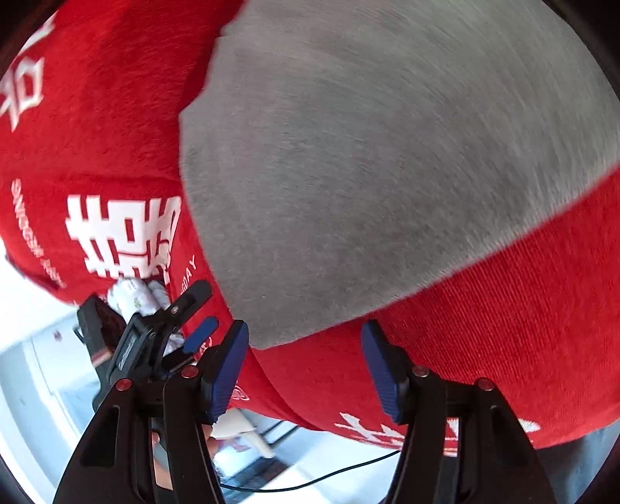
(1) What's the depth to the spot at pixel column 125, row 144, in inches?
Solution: 9.7in
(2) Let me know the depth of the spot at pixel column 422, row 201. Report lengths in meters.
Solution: 0.098m
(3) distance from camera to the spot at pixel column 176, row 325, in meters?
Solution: 0.195m
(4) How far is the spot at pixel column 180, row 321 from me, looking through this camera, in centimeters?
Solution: 19.7cm
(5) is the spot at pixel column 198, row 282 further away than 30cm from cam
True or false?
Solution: false
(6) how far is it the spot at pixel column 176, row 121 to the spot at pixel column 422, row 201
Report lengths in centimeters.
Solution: 33.9cm
